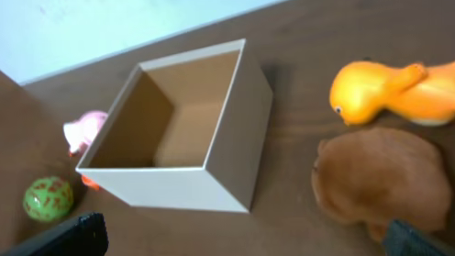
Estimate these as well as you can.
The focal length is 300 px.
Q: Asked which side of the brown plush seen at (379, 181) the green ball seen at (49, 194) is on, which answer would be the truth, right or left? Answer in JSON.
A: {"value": "left"}
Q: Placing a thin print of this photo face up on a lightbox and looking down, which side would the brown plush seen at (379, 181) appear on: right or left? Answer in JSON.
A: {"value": "right"}
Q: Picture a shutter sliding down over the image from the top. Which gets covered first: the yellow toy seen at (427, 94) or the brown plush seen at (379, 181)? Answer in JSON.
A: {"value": "the yellow toy"}
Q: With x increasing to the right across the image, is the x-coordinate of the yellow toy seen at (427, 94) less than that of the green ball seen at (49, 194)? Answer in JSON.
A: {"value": "no"}
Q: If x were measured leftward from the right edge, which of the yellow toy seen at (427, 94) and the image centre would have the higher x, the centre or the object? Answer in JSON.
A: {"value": "the centre"}
